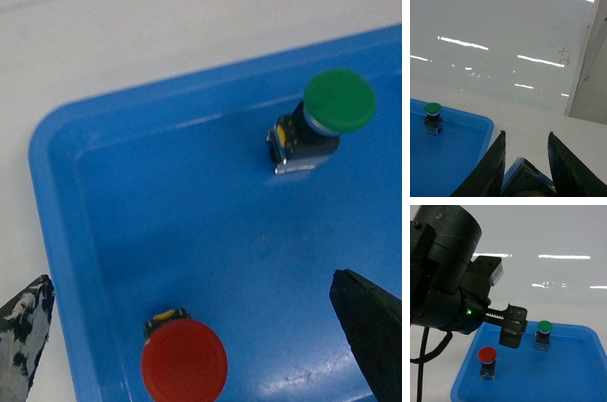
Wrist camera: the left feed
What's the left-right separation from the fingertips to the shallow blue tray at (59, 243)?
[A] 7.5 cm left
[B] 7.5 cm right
A
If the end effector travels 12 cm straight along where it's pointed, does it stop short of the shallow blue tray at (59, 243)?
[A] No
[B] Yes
A
